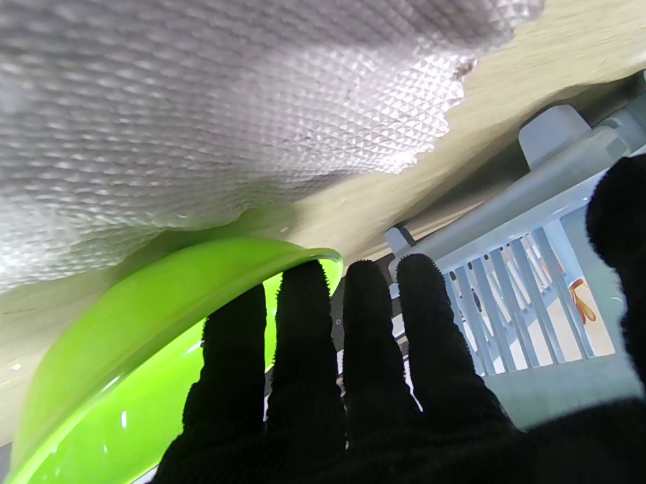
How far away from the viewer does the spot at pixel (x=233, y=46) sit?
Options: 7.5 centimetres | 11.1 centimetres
7.5 centimetres
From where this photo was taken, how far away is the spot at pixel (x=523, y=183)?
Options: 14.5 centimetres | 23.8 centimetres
23.8 centimetres
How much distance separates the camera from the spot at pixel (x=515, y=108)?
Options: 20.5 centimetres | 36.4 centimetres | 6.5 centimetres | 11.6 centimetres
20.5 centimetres
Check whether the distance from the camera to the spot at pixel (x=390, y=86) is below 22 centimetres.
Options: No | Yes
Yes
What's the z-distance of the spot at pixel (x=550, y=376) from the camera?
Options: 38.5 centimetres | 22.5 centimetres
22.5 centimetres
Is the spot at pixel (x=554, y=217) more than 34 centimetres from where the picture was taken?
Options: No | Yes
No
